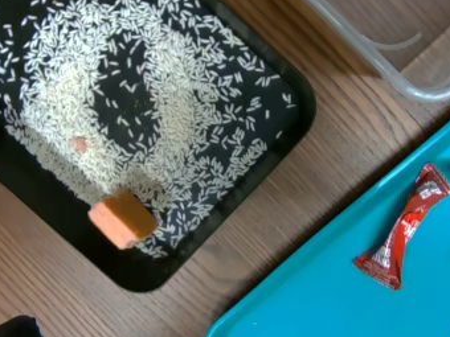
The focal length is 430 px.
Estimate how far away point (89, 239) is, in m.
0.312
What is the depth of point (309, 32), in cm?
28.4
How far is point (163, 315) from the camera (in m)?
0.345
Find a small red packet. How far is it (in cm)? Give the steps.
Position in the image: (404, 226)
Endpoints: (375, 279), (446, 180)
Span in pixels = √((446 − 375)² + (279 − 180)²) = 122 px
Actual span ≈ 8.1 cm
Distance = focal length × actual span / span in pixels = 430 × 8.1 / 122 = 28.5 cm
